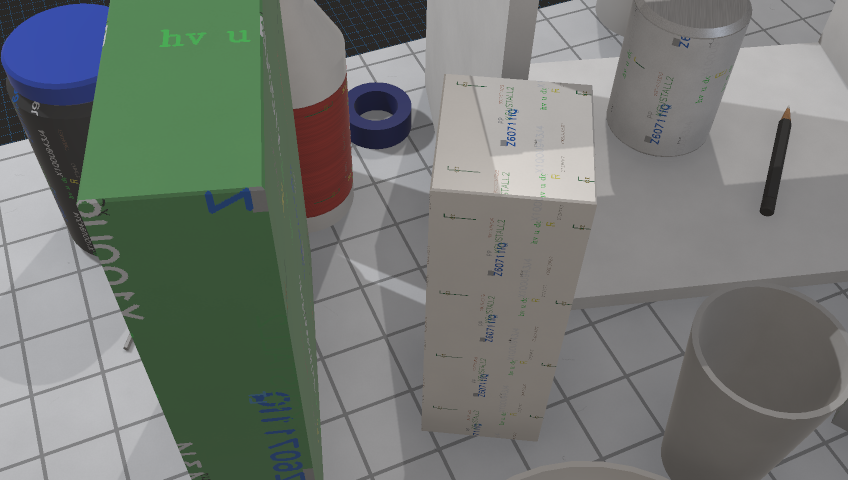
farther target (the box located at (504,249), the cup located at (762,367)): cup
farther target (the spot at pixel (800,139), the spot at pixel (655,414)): spot at pixel (800,139)
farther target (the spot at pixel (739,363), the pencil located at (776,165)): pencil located at (776,165)
